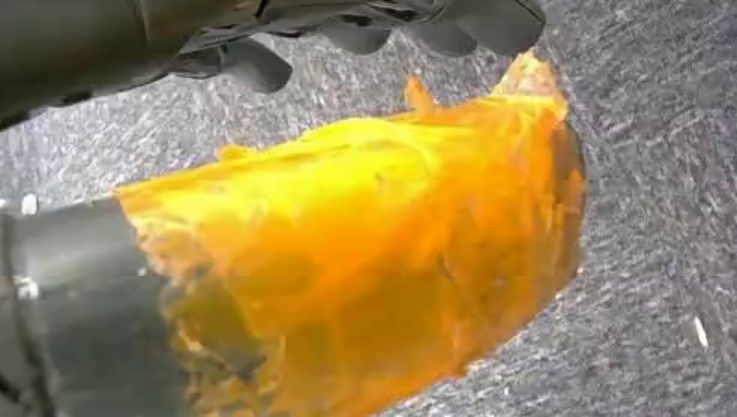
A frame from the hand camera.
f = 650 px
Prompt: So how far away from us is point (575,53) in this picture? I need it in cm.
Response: 57.2

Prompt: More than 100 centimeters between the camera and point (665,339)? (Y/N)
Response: N.

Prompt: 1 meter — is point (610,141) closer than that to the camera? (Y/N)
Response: Y.

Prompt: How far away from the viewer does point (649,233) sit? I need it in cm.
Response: 51.6

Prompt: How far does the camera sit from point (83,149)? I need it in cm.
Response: 89.9

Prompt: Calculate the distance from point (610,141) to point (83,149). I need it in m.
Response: 0.699

